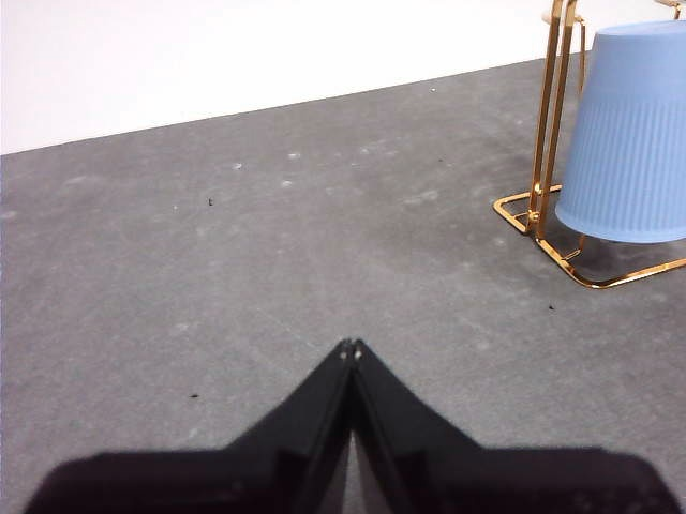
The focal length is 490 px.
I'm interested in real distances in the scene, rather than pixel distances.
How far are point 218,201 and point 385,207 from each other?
6.61 inches

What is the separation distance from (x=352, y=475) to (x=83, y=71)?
64.4 centimetres

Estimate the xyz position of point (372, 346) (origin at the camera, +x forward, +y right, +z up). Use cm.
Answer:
(29.8, 1.3, -5.5)

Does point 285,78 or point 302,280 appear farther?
point 285,78

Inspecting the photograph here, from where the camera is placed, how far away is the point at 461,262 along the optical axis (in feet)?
1.173

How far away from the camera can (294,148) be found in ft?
1.884

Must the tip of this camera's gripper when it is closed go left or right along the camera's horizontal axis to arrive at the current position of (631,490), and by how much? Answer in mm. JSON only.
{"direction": "right", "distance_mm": 30}

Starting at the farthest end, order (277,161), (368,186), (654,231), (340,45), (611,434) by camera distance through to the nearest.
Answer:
(340,45)
(277,161)
(368,186)
(654,231)
(611,434)

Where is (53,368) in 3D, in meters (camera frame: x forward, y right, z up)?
(0.314, -0.191, -0.071)

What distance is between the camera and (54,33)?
2.010 feet

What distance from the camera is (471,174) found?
0.473m

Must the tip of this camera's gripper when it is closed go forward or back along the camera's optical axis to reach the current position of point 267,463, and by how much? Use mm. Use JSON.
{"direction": "back", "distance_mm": 78}

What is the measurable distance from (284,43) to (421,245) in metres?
0.438

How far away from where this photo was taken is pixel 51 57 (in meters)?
0.625

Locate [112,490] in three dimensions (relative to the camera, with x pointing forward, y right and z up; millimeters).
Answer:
(52, -25, -25)

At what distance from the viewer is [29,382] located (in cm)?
30.5

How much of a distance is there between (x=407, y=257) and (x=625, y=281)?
14.6 centimetres

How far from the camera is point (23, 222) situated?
49.1 cm

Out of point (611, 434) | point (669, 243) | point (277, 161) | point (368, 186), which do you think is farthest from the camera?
point (277, 161)

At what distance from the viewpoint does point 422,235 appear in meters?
0.395

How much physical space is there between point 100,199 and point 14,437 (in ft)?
0.988

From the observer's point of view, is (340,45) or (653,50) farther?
(340,45)

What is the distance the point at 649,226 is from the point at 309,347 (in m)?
0.208

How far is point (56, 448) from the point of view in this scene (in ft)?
0.867

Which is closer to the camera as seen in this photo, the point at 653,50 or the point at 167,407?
the point at 653,50

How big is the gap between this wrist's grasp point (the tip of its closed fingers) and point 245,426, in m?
0.155

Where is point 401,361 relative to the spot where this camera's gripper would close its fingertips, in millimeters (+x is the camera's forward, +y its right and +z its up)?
(154, 30, -34)
